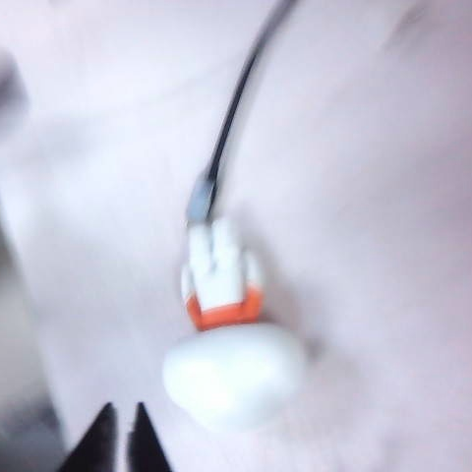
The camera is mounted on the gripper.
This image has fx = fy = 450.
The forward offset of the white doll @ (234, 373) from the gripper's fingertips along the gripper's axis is 2.3 in.
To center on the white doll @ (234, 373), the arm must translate right.
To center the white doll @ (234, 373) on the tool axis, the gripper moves 1.3 in right and 2.2 in down.
